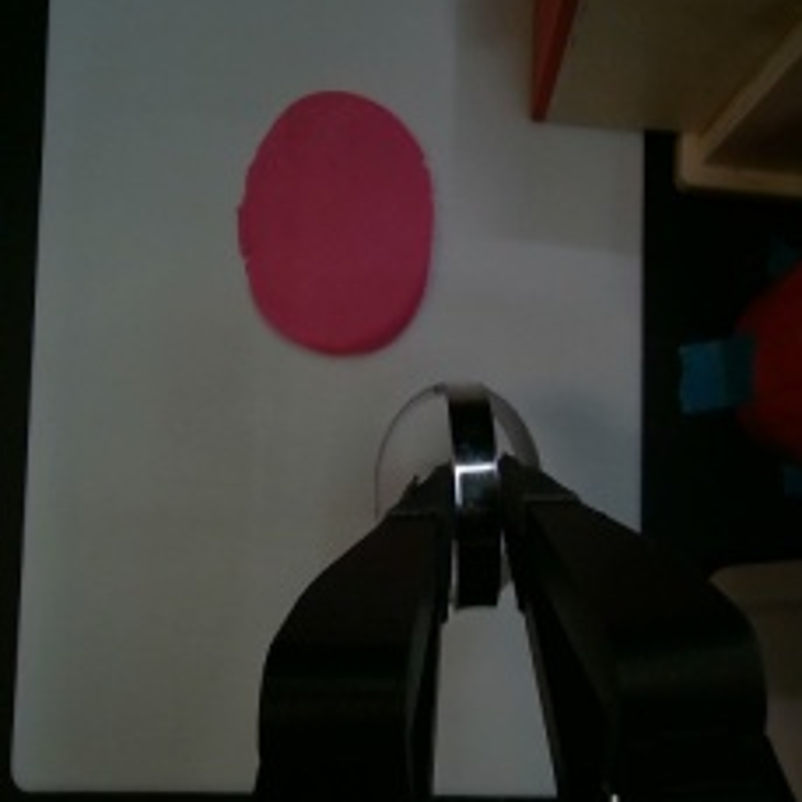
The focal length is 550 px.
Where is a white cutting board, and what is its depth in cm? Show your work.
Pixel: (141, 506)
Opposite edges: (33, 382), (639, 389)
Apparent size = √((639 - 33)² + (389 - 382)²) = 606 px
True size ≈ 26.7 cm
Distance = focal length × true size / apparent size = 550 × 26.7 / 606 = 24.2 cm
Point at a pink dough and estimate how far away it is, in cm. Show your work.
Pixel: (344, 218)
Opposite edges: (239, 224), (432, 224)
Apparent size = 432 - 239 = 193 px
True size ≈ 8.5 cm
Distance = focal length × true size / apparent size = 550 × 8.5 / 193 = 24.2 cm
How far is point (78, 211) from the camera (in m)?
0.238
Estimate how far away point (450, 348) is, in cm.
24.5
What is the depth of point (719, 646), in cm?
7.2
